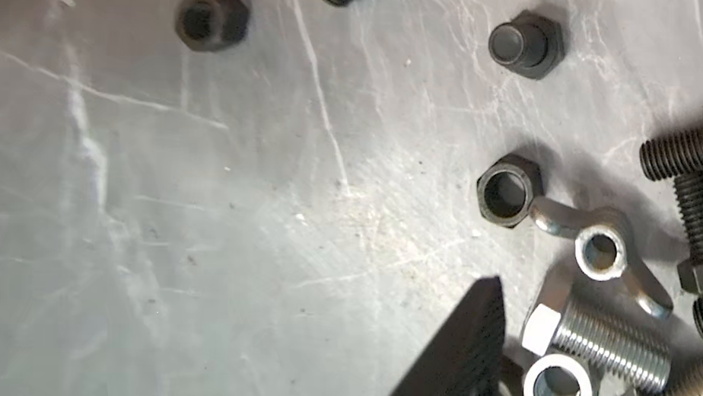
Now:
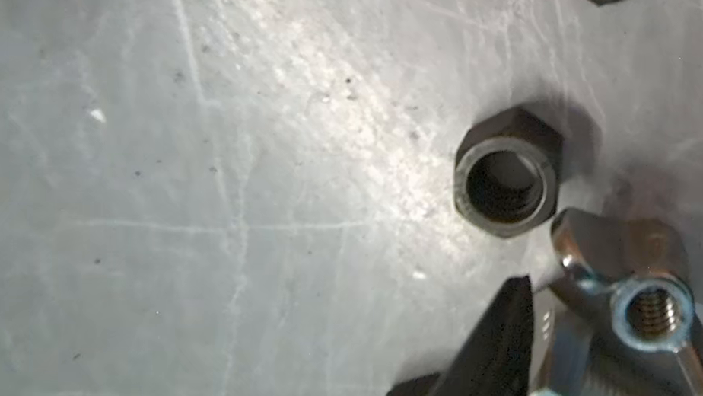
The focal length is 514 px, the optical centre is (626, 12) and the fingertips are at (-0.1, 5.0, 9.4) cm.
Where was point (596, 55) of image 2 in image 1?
[546, 112]
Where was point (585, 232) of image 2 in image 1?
[552, 209]
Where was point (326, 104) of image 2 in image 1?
[412, 179]
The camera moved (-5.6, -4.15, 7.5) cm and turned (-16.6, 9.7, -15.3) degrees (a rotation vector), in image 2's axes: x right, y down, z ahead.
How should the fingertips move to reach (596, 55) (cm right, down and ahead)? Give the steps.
Same point in image 1: (546, 112)
Lens distortion: small
Corrected for the turn = (546, 112) rotated by (16.6, -9.7, 15.3) degrees = (450, -73)
Disparity in x = 450 − 596 = -146 px
Pixels from centre = 450 − 626 = -176 px
Depth = (focal length × move right − pixels from centre × move ahead) ÷ disparity = (514 × (-5.6) − (-176) × 7.5) ÷ (-146) = (-2878.4 − (-1320)) ÷ (-146) = -1558.4 ÷ (-146) = 10.7 cm
Right of the camera = (x − centre x) × depth ÷ focal length = (596 − 626) × 10.7 ÷ 514 = -0.6 cm
Down from the camera = (y − centre y) × depth ÷ focal length = (55 − 12) × 10.7 ÷ 514 = 0.9 cm
Offset = (right, down, depth) − fingertips = (-0.6, 0.9, 10.7) − (-0.1, 5.0, 9.4) = (-0.5, -4.1, 1.3) cm
Would closing now pinch that exact spot? no
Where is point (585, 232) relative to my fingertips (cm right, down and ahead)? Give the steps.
Same point in image 1: (552, 209)
Lens distortion: small
Corrected for the turn = (552, 209) rotated by (16.6, -9.7, 15.3) degrees = (438, 21)
Disparity in y = 21 − 232 = -211 px
Pixels from centre = 21 − 12 = 9 px
Depth = (focal length × move down − pixels from centre × move ahead) ÷ disparity = (514 × (-4.15) − 9 × 7.5) ÷ (-211) = (-2133.1 − 67.5) ÷ (-211) = -2200.6 ÷ (-211) = 10.4 cm
Right of the camera ≈ -0.8 cm
Down from the camera ≈ 4.2 cm
Offset = (right, down, depth) − fingertips = (-0.8, 4.2, 10.4) − (-0.1, 5.0, 9.4) = (-0.7, -0.8, 1.0) cm
Would closing now pinch that exact spot? maybe
